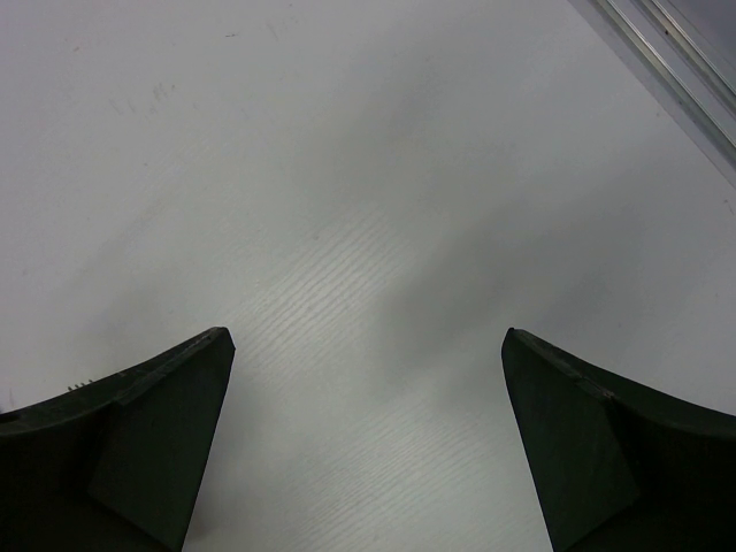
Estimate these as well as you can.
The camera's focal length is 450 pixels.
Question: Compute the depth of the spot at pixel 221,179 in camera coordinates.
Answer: 31.4 centimetres

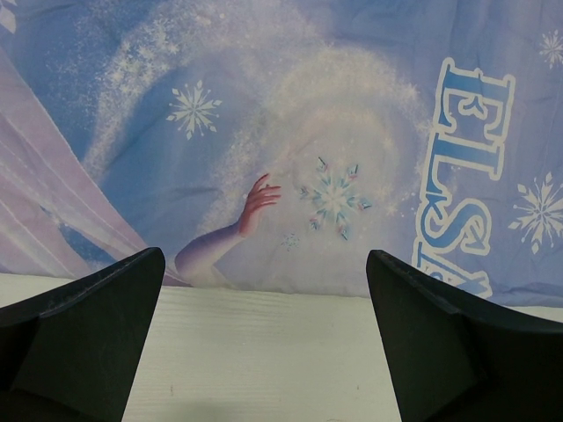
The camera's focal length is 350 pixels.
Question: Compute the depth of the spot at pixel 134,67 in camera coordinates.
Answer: 25.8 centimetres

